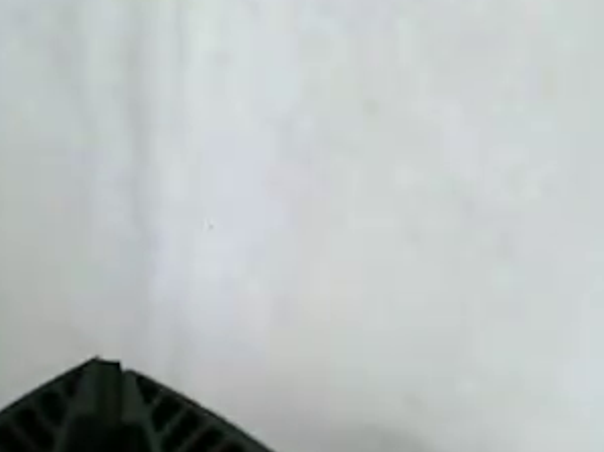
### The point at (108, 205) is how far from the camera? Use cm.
15cm

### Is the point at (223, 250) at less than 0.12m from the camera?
no

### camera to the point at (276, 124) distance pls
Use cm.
15cm

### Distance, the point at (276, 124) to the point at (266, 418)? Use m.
0.07m

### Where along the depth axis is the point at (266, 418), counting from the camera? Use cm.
19cm

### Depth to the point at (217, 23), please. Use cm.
14cm

